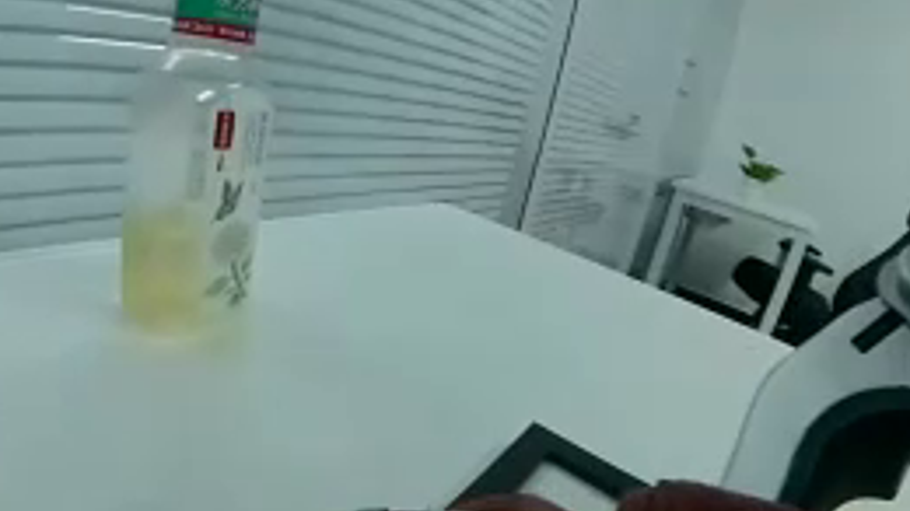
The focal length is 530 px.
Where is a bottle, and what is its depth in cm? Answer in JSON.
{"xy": [204, 103], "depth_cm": 22.5}
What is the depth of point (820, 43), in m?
2.377
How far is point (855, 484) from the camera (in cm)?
12.7
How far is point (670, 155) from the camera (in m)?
1.951
